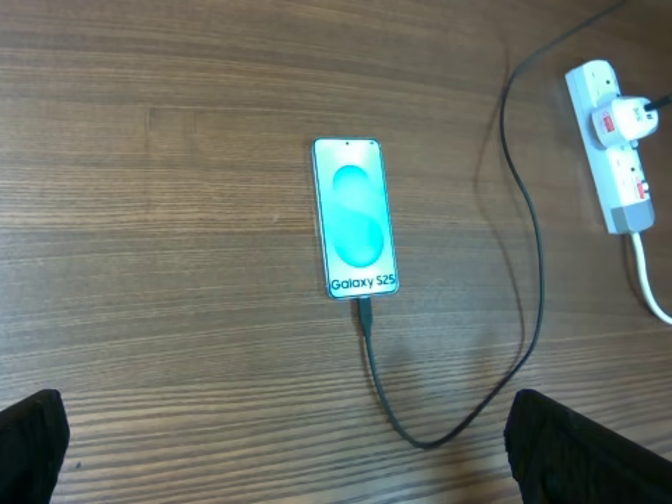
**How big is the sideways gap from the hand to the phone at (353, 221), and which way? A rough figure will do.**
Approximately 6 cm right.

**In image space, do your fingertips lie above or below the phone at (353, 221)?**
The fingertips appear below the phone at (353, 221) in the frame.

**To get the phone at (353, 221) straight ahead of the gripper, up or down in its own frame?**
Shift down.

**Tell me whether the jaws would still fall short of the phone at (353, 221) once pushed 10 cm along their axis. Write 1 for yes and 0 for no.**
1

